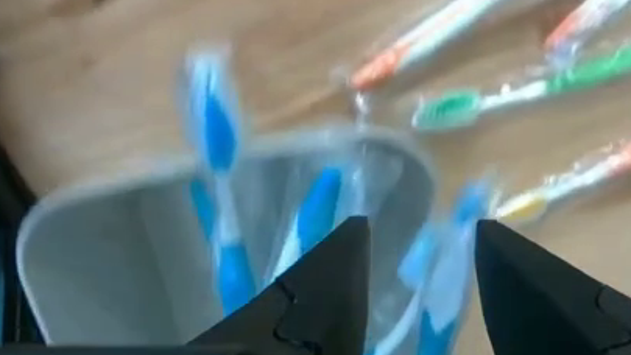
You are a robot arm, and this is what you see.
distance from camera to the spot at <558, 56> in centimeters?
22.5
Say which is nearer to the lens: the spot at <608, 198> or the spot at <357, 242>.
spot at <357, 242>
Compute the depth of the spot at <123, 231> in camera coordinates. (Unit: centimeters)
24.5
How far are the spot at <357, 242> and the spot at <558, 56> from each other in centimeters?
18.7
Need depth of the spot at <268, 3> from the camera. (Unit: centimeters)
22.3
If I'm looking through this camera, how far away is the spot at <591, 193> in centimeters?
24.8
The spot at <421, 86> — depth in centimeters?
23.2
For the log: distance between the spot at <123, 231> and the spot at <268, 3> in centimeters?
12.3
